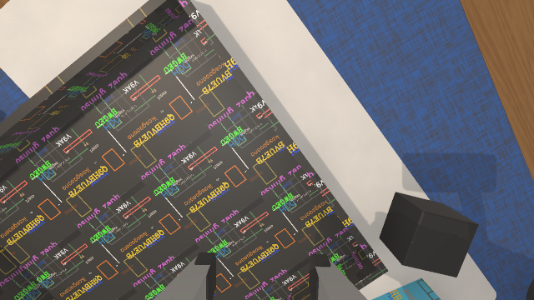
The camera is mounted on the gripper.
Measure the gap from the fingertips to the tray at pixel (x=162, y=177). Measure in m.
0.185 m
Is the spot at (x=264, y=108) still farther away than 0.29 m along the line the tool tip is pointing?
no
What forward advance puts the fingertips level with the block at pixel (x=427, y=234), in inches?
4.5 in
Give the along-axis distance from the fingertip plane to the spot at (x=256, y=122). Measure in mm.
157 mm
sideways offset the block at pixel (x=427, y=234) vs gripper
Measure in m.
right: 0.139 m
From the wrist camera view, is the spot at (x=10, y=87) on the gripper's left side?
yes
